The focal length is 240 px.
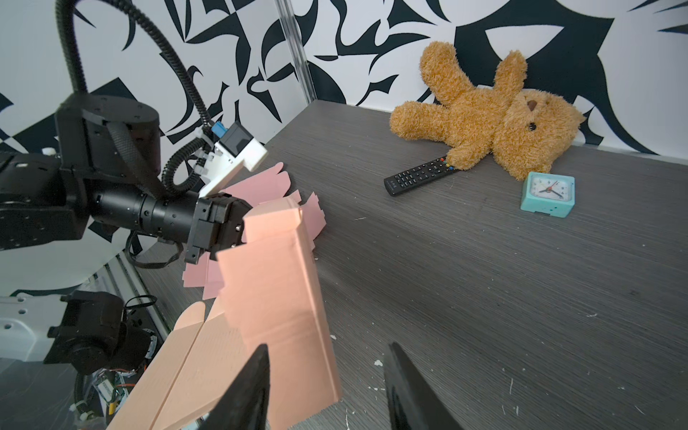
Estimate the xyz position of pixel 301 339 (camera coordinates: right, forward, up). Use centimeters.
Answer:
(-1.3, 11.7, -5.5)

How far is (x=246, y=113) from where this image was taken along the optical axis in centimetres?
75.3

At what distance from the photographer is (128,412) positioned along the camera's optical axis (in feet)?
0.576

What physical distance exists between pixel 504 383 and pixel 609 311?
0.522 feet

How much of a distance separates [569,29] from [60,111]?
0.687 meters

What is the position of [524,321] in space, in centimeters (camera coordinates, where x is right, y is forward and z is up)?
(25.7, 31.4, -12.7)

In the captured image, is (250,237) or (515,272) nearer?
(250,237)

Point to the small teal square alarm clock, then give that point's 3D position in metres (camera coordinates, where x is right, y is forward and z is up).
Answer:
(547, 194), at (0.346, 0.380, 0.034)

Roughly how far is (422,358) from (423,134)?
1.295 ft

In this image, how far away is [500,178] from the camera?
1.493ft

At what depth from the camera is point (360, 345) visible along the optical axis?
0.348m

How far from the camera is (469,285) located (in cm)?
35.7

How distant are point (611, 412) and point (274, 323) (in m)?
0.376

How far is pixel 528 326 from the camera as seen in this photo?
0.310 metres

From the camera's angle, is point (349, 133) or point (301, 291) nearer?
point (301, 291)

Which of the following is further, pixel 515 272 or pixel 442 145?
pixel 442 145

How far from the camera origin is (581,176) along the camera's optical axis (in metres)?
0.415

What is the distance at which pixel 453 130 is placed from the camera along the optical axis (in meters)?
0.488
